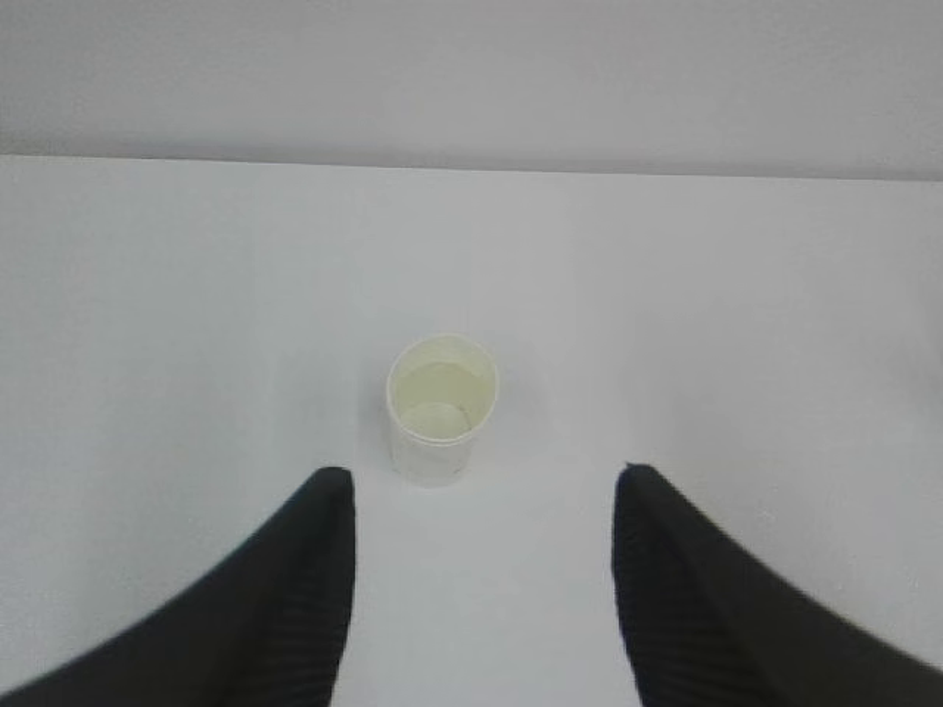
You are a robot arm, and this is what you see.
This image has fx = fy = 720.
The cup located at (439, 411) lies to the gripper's left.
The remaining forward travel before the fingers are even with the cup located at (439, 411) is 0.34 meters.
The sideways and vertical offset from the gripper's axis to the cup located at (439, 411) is 0.03 meters to the left and 0.16 meters down.
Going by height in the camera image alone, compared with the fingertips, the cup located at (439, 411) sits higher.
